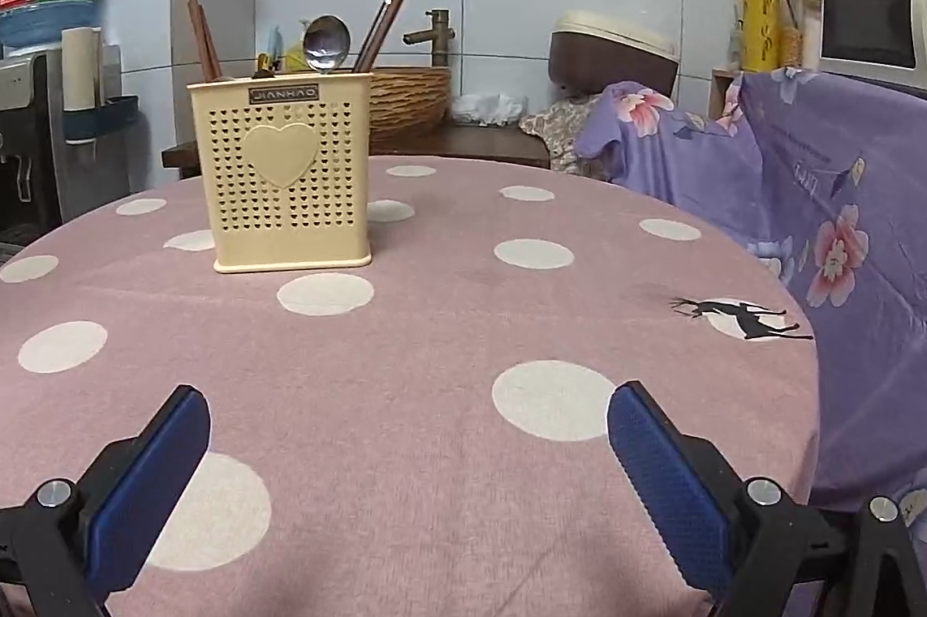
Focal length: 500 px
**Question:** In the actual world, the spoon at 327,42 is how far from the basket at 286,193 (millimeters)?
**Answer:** 135

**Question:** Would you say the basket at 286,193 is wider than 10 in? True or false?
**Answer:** False.

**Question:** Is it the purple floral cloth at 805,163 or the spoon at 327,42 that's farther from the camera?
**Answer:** purple floral cloth

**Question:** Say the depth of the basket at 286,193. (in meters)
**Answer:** 0.379

